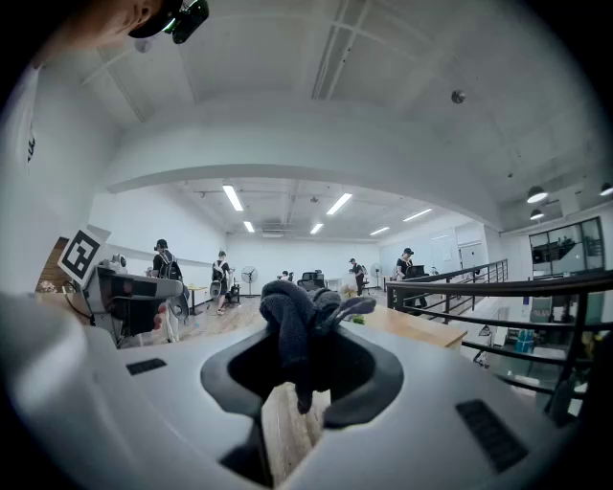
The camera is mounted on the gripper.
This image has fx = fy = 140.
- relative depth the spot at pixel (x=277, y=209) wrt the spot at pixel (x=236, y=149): 3.69 meters
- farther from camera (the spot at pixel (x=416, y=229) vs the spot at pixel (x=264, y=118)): the spot at pixel (x=416, y=229)
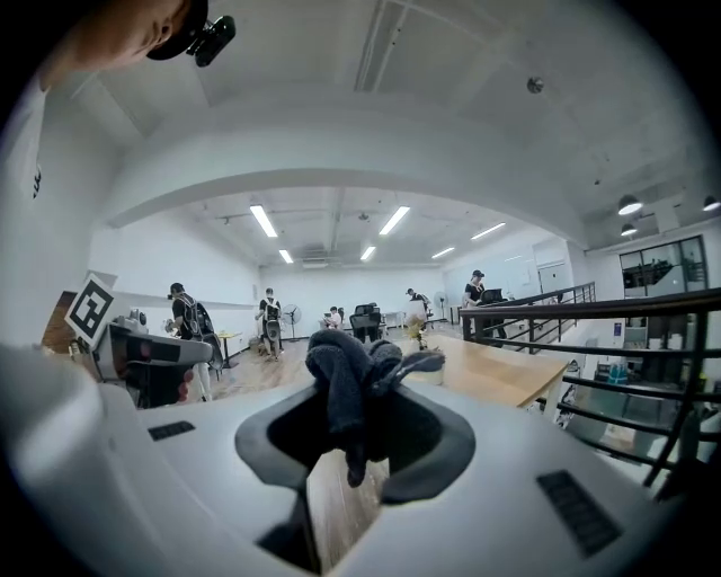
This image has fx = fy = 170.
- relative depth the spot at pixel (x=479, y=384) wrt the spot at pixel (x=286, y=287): -5.22 meters
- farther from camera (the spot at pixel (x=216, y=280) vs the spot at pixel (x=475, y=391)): the spot at pixel (x=216, y=280)
